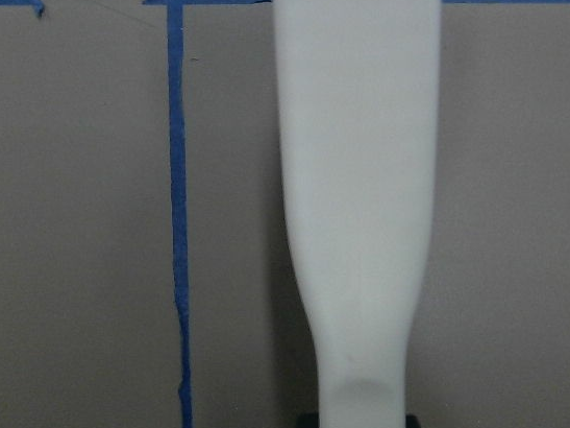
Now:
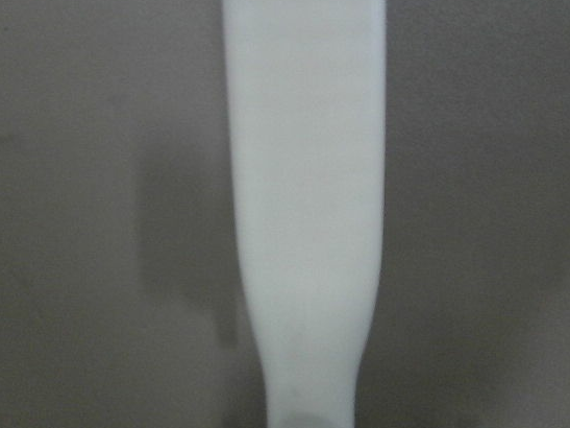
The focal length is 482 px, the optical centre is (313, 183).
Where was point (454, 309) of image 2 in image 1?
[551, 353]
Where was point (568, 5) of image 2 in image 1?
out of view
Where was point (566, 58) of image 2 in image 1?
out of view
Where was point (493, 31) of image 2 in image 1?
out of view
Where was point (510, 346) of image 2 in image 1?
out of view
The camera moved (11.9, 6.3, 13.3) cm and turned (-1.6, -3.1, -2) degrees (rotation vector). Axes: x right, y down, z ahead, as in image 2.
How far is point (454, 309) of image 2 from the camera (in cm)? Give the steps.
Match in image 1: (551, 353)
Lens distortion: small
Without the rotation = (551, 353) rotated by (1.6, 3.1, 2) degrees = (576, 351)
Parallax in x = 576 - 454 = 122 px
Pixels from centre = 576 - 313 = 263 px
Depth = (focal length · move right - pixels from centre · move ahead) / parallax = (482 · 11.9 - 263 · 13.3) / 122 = (5735.8 - 3497.9) / 122 = 2237.9 / 122 = 18.3 cm
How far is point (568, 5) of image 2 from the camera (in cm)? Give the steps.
Match in image 1: out of view, so can't triangulate
Estimated depth ≈ 16.2 cm
